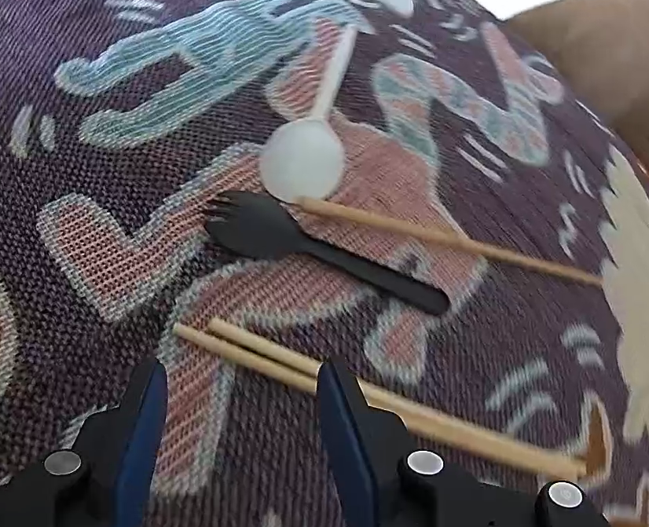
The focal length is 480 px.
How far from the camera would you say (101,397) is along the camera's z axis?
139mm

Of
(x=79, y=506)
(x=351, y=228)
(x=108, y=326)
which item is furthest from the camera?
(x=351, y=228)

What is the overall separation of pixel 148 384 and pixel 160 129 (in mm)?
141

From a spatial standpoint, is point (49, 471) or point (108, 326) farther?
point (108, 326)

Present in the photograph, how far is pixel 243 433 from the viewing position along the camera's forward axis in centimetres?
15.3

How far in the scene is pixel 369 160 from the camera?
23.4cm

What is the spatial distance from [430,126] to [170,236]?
16.6cm

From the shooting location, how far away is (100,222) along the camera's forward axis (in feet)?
0.555

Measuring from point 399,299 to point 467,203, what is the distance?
0.080m

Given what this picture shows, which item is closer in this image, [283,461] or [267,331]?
[283,461]

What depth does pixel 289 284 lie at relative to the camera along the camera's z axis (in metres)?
0.187

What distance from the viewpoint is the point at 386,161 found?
0.781ft

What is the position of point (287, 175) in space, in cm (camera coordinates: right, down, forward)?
(-1.6, -3.8, 20.9)

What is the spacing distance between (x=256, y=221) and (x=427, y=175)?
10.3 centimetres

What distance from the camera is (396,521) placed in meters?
0.066

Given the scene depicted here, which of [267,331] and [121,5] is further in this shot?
[121,5]

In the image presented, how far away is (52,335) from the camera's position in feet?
0.467

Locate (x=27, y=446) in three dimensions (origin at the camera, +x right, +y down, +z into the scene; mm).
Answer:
(-89, 58, 121)

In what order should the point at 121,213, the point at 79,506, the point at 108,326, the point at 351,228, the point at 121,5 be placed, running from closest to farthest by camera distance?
the point at 79,506
the point at 108,326
the point at 121,213
the point at 351,228
the point at 121,5

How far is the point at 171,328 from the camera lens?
16.1cm

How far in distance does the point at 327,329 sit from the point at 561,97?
329 mm

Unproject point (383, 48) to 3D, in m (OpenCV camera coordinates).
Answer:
(0.043, -0.141, 0.298)

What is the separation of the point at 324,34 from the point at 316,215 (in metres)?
0.144
